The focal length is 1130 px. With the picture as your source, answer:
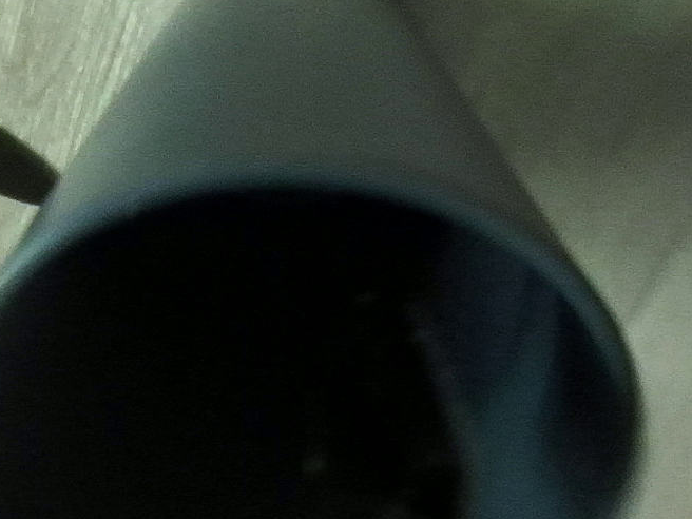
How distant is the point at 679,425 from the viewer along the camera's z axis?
32.4 cm

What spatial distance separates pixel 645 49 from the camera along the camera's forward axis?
27.1 centimetres

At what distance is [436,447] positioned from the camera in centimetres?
12.2

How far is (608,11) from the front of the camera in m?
0.267

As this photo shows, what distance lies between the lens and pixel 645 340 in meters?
0.310

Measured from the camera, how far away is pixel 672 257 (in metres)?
0.298

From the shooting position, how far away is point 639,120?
28.0 centimetres
